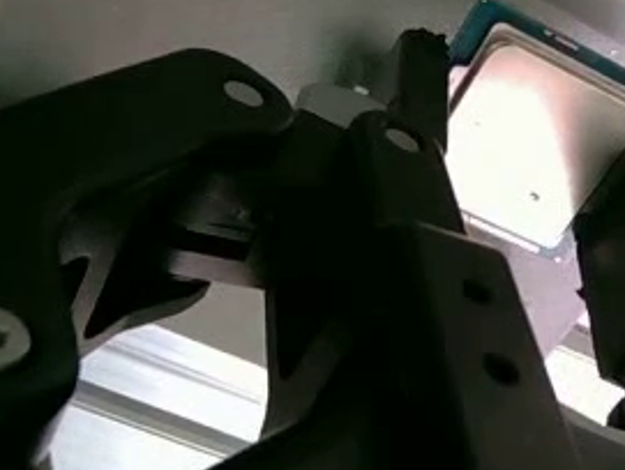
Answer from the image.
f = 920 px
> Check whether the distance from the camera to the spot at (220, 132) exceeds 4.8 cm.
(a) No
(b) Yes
b
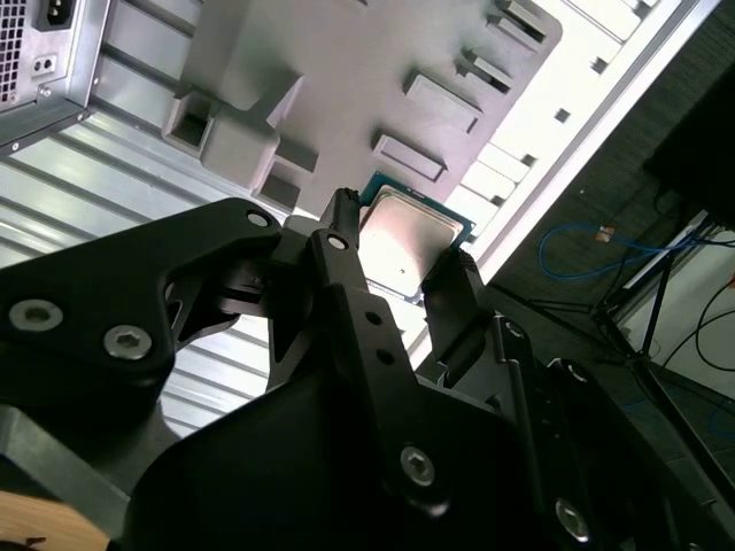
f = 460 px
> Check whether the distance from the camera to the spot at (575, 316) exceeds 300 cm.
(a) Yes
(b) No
b
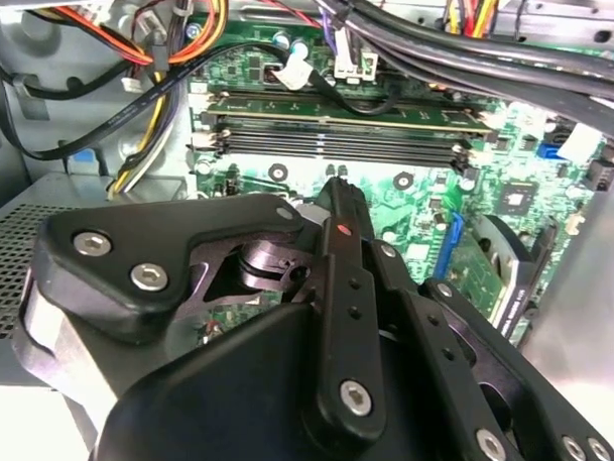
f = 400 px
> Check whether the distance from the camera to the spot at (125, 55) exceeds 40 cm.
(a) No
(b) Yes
a
